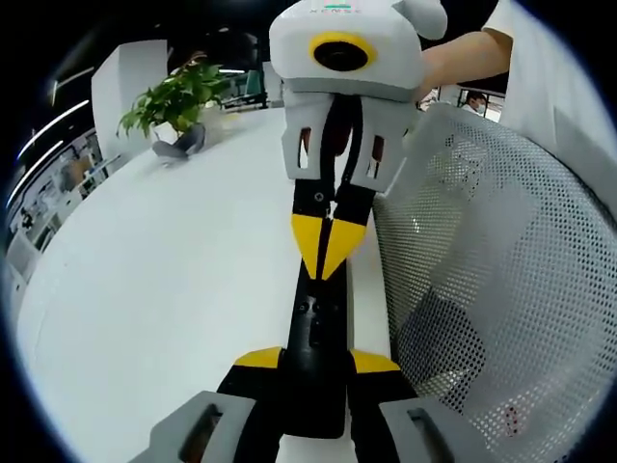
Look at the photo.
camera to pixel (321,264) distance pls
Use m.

The depth is 0.153 m.

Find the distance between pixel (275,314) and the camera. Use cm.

Maybe 14.8 cm.

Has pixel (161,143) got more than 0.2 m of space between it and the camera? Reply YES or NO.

YES

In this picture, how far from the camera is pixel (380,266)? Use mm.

Looks like 183 mm.

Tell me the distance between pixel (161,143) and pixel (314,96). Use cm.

~49.1 cm

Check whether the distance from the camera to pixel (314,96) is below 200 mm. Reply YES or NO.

YES

